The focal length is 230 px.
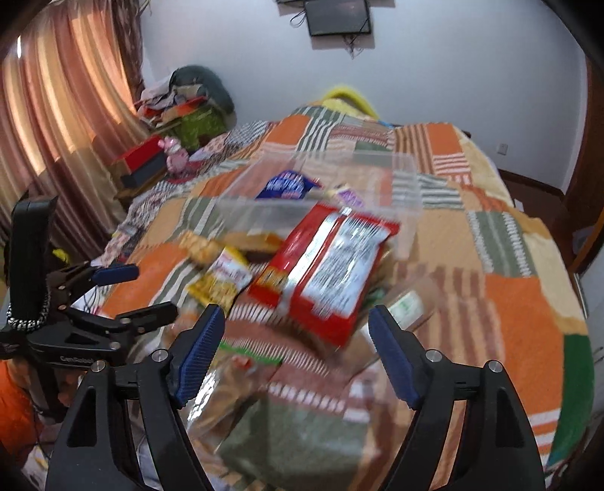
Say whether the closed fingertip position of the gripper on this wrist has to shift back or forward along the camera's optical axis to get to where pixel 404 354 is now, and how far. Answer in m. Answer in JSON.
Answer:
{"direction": "back", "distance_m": 0.057}

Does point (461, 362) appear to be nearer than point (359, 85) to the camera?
Yes

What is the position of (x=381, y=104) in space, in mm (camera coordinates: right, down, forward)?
(595, -1011, 1307)

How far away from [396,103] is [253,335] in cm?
168.1

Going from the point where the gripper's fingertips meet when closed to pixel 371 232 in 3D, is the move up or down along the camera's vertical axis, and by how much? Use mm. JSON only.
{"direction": "up", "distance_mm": 52}

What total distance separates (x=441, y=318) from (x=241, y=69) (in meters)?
1.923

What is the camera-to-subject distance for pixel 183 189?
50.1cm

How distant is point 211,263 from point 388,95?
1.612m

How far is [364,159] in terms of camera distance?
1.126 feet

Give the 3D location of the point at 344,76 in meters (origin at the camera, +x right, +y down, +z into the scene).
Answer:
(0.336, -1.177, 1.228)

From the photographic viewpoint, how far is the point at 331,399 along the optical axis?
155mm

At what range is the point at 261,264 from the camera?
0.976 ft

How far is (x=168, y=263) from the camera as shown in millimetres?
351

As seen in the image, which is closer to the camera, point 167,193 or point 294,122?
point 294,122

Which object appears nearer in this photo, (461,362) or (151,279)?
(461,362)

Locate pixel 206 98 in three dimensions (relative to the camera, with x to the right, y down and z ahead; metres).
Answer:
(-0.677, -1.169, 1.419)

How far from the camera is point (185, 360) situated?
2.73 inches

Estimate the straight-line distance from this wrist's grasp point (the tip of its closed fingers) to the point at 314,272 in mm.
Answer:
51

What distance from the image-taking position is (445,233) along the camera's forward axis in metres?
0.272

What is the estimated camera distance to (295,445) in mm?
128

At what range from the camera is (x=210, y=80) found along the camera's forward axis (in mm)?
1345

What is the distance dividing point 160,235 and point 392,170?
0.462 metres

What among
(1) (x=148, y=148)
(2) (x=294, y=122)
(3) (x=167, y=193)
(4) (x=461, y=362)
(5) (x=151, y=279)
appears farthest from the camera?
(1) (x=148, y=148)

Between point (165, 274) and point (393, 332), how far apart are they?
0.339 m

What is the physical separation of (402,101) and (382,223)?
1.583 meters

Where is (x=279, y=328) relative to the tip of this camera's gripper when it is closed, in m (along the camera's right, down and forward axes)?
(-0.017, 0.039, 0.090)

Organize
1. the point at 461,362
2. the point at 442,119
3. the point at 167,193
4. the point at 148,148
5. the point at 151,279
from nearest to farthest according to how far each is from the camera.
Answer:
1. the point at 461,362
2. the point at 151,279
3. the point at 167,193
4. the point at 148,148
5. the point at 442,119
